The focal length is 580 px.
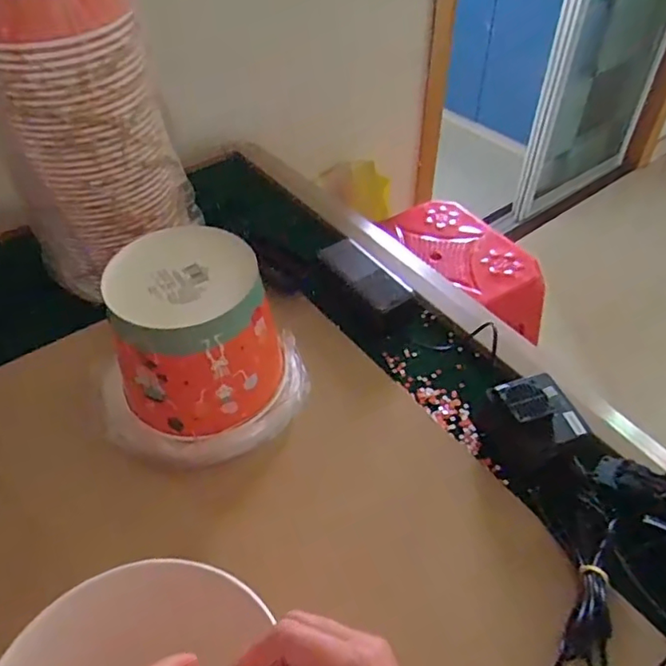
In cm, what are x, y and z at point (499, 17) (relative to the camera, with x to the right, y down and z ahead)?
(72.0, -136.3, 249.2)

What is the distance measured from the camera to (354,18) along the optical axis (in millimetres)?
1327

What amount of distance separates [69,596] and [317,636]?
0.158m

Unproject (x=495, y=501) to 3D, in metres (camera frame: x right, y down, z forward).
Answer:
(0.143, 0.148, 0.507)

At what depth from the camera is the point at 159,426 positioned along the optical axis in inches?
20.65

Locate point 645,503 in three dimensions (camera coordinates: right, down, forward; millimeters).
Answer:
(263, 144, 486)

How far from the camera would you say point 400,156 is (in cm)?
143.3

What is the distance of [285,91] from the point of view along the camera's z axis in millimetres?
1458

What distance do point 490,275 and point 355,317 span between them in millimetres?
404

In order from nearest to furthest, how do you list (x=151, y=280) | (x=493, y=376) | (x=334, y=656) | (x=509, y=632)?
1. (x=334, y=656)
2. (x=509, y=632)
3. (x=151, y=280)
4. (x=493, y=376)

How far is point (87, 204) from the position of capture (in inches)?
23.46

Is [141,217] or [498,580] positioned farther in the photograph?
[141,217]

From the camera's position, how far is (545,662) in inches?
16.28

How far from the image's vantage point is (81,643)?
1.096 ft

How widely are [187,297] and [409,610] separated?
0.305m

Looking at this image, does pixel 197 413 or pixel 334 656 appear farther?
pixel 197 413

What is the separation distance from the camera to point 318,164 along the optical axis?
1.508 m

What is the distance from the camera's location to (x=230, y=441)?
538 mm

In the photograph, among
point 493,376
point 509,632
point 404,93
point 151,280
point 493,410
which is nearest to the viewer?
point 509,632

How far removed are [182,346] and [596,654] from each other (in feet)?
1.248

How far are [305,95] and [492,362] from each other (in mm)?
1060

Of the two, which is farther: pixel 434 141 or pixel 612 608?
pixel 434 141

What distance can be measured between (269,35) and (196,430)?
119.9 cm
